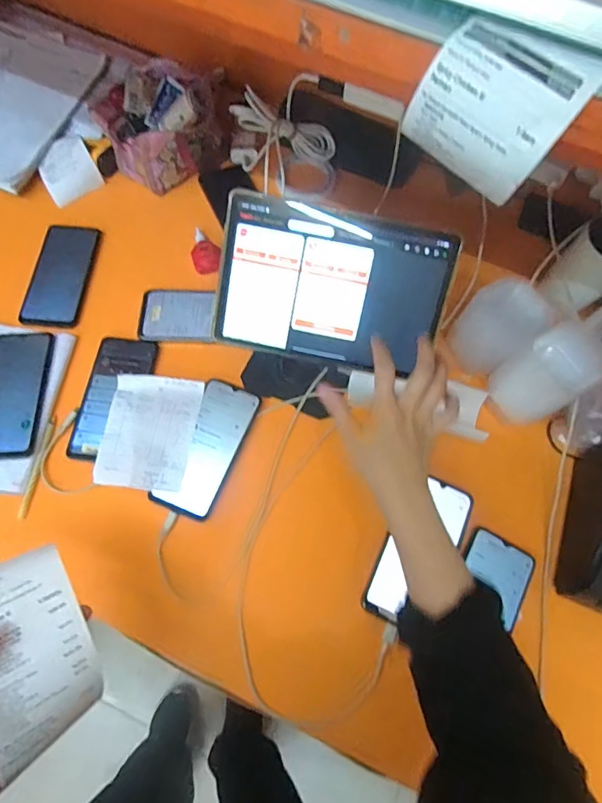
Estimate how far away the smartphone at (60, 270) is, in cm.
64.8
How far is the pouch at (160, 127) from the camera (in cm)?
68.7
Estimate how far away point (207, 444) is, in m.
0.545
